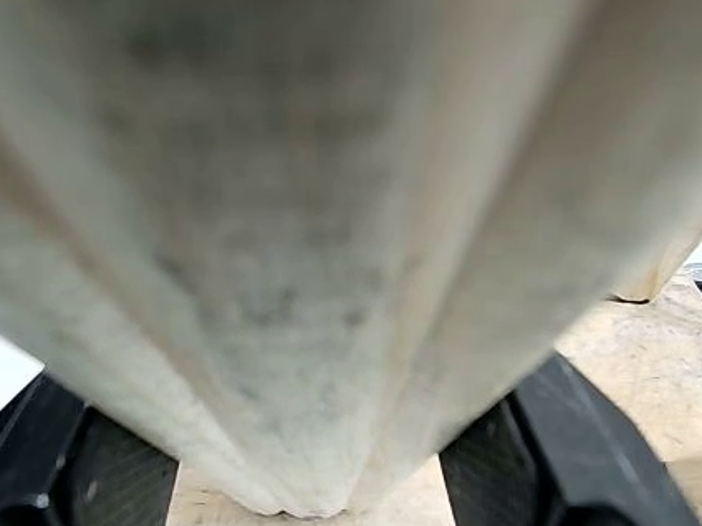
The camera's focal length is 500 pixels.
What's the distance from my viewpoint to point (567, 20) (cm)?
3.8 centimetres
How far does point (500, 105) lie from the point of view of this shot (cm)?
4.2 centimetres
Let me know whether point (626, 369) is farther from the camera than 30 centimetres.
no
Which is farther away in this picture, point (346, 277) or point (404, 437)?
point (404, 437)
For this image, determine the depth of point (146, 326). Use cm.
5.5 centimetres
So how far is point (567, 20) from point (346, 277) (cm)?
2.8 centimetres
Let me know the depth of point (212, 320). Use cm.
5.4 centimetres
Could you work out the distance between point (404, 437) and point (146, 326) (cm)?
3.9 centimetres
